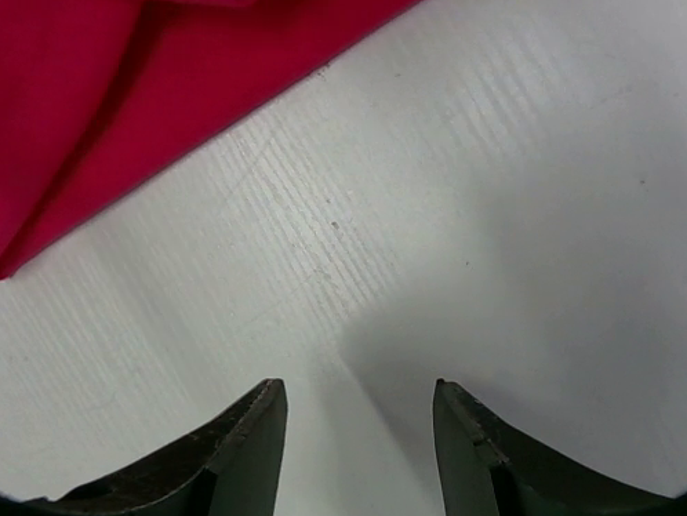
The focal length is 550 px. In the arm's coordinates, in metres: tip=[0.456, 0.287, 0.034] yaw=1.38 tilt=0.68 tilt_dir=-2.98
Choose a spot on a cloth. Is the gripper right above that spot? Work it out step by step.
Cloth: pixel (62, 94)
Spot straight below the gripper: (378, 365)
Gap right in the image: about -0.093 m
Gap up in the image: about 0.083 m
Image right, in the arm's axes = (cos(yaw), sin(yaw)) = (cos(1.38), sin(1.38)) = (0.190, 0.982)
Image up, in the arm's axes = (-sin(yaw), cos(yaw)) = (-0.982, 0.190)
Move = gap right * image right + gap up * image up = -0.093 * (0.190, 0.982) + 0.083 * (-0.982, 0.190) = (-0.099, -0.076) m
Target = tip + move = (0.456, 0.287) + (-0.099, -0.076) = (0.357, 0.211) m
Length of the move = sqrt((-0.099)^2 + (-0.076)^2) = 0.125 m
Lined up (within 0.02 m)? 0.125 >= 0.02, so no
